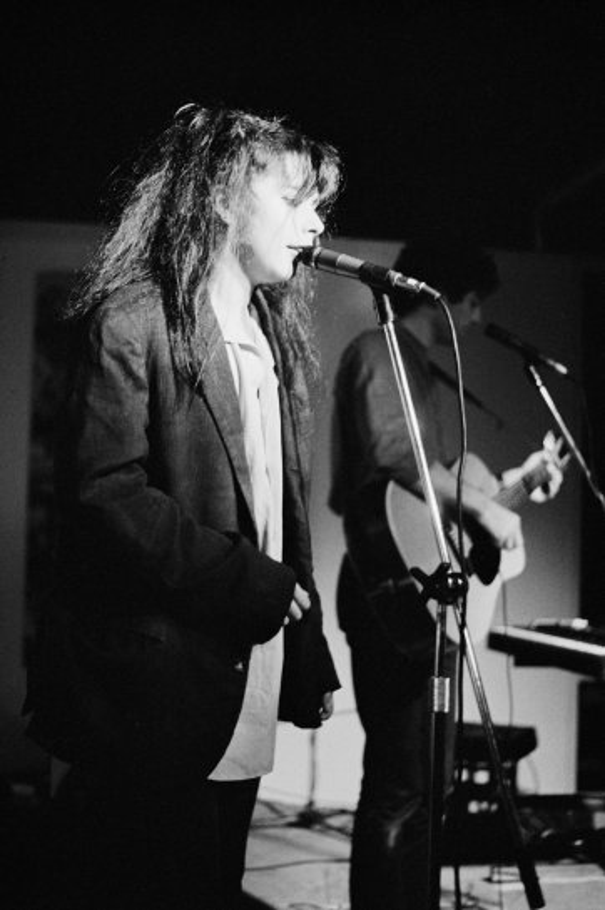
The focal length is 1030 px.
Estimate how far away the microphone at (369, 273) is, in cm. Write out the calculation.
Opposite edges: (300, 251), (439, 299)
Actual size across the view ≈ 27.4 cm
Size in the image = √((439 − 300)² + (299 − 251)²) = 147 px
Depth = focal length × actual size / size in the image = 1030 × 27.4 / 147 = 192.0 cm
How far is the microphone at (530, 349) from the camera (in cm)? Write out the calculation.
Opposite edges: (484, 326), (569, 378)
Actual size across the view ≈ 29.6 cm
Size in the image = √((569 − 484)² + (378 − 326)²) = 100 px
Depth = focal length × actual size / size in the image = 1030 × 29.6 / 100 = 304.9 cm
